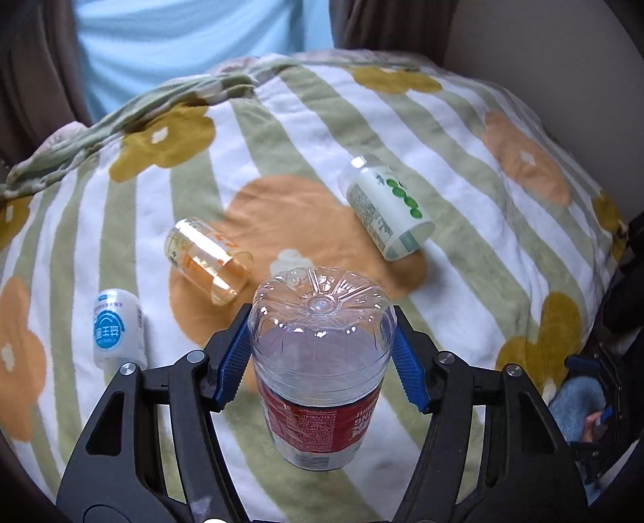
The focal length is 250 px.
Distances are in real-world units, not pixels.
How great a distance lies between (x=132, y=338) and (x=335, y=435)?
202 mm

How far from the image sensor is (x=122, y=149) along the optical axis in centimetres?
38.0

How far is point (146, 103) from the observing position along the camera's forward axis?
41.7cm

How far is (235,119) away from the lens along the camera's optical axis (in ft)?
1.37

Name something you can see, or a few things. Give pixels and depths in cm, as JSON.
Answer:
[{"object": "red label", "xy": [320, 429], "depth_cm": 9.6}, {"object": "small blue-white cup", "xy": [117, 328], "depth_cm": 16.4}, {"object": "striped blanket", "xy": [463, 133], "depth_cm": 41.8}, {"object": "white-green cup", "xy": [389, 209], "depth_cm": 23.2}, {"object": "amber cup", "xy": [209, 260], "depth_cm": 21.0}]

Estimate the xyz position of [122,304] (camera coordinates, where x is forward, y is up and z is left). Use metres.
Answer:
(0.182, -0.056, 0.200)

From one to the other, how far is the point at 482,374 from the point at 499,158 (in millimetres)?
505

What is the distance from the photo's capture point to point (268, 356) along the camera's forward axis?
0.09 m

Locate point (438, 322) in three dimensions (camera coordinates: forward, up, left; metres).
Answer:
(0.224, -0.075, -0.118)

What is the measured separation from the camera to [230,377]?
0.252ft

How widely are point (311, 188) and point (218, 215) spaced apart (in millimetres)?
130

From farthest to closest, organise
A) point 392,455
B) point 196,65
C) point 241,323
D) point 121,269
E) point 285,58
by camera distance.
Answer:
point 196,65 → point 285,58 → point 121,269 → point 392,455 → point 241,323

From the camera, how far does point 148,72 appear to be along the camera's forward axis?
1.992 feet

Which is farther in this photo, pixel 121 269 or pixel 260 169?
pixel 260 169

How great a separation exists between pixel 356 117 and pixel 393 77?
0.740 feet

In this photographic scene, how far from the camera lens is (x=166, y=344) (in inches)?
8.22

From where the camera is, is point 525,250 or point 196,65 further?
point 196,65

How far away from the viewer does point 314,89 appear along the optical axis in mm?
453
